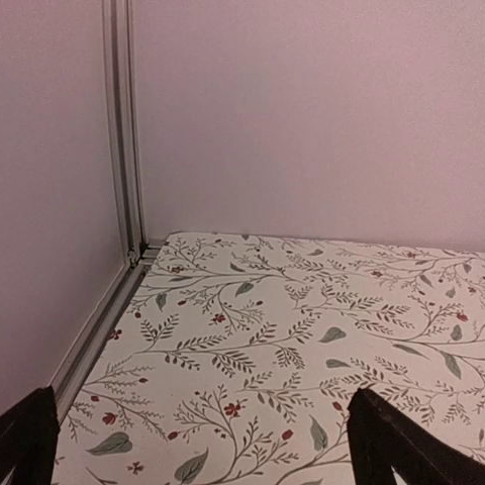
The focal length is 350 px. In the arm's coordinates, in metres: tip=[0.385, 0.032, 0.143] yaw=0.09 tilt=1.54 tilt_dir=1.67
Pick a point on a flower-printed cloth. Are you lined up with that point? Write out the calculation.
Flower-printed cloth: at (239, 353)
Where the gripper would land if it went straight down: below the picture
Error right in the picture: about 0.030 m
Error up in the picture: about 0.165 m
Picture right, in the arm's axes = (cos(yaw), sin(yaw)) = (cos(0.09), sin(0.09)) = (0.996, 0.090)
Picture up, in the arm's axes = (-sin(yaw), cos(yaw)) = (-0.090, 0.996)
Move = error right * picture right + error up * picture up = 0.030 * (0.996, 0.090) + 0.165 * (-0.090, 0.996) = (0.015, 0.167) m
New position = tip + move = (0.385, 0.032) + (0.015, 0.167) = (0.400, 0.199) m
Length of the move = sqrt(0.015^2 + 0.167^2) = 0.168 m
Lined up (within 0.02 m)? 0.168 >= 0.02, so no
